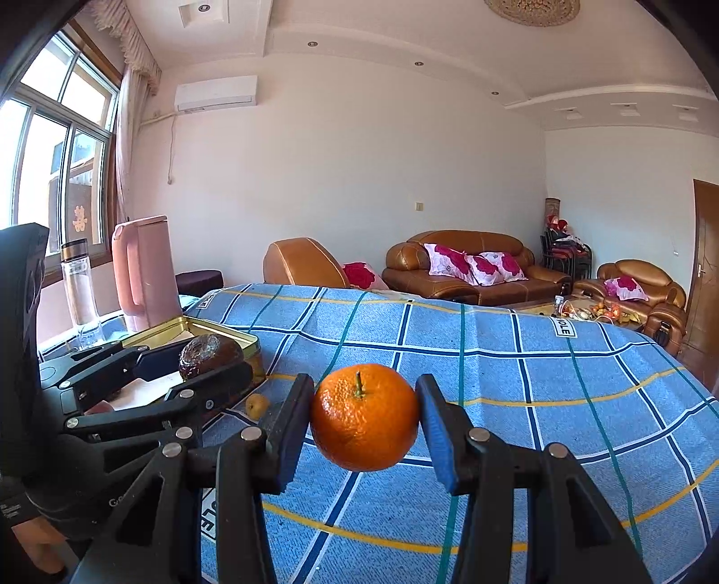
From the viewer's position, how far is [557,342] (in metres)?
0.30

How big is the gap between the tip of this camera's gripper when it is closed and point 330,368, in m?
0.21

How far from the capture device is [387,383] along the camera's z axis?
0.337 feet

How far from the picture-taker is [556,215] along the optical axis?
10.960ft

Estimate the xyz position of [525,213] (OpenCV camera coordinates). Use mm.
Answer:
(2397, -1405, 3370)

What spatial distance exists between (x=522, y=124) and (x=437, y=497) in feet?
15.40

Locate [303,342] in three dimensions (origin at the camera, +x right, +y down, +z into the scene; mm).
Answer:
(-81, 46, 367)

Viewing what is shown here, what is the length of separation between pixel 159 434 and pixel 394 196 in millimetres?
2897

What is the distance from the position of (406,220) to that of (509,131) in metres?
2.27

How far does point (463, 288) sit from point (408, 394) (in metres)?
2.19

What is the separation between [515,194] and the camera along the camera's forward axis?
320.0 cm

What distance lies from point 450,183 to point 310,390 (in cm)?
328.0

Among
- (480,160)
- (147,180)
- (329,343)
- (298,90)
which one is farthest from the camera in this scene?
(480,160)

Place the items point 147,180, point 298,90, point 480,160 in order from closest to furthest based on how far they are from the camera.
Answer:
1. point 147,180
2. point 298,90
3. point 480,160

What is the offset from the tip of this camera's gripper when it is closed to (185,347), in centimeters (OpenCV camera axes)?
(-10.9, -1.3, 1.3)

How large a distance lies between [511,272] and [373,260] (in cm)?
146.5

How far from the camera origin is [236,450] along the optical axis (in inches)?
2.49

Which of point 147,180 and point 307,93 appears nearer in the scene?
point 147,180

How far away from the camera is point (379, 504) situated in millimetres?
158

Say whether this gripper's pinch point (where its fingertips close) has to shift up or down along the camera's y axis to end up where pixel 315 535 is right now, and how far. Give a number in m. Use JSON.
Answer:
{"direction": "down", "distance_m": 0.109}

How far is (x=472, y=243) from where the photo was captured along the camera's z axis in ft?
9.22

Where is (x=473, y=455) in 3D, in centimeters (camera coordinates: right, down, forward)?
(3.1, 4.1, 6.6)

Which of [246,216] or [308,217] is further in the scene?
[308,217]

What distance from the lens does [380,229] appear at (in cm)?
272.9

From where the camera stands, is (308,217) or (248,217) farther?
(308,217)

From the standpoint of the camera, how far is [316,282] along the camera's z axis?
4.240 feet

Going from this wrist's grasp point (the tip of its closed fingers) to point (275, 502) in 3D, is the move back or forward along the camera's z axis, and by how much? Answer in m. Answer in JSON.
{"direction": "forward", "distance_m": 0.025}
